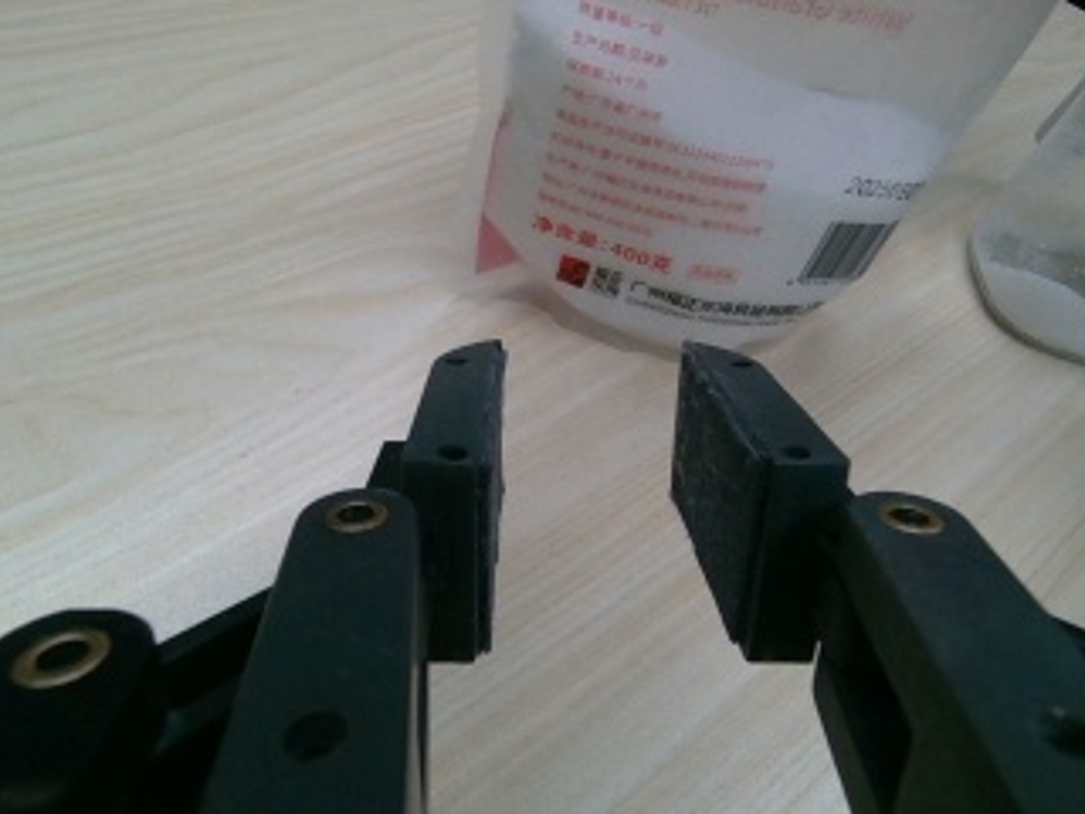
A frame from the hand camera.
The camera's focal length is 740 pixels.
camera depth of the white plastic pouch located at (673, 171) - 0.173 m
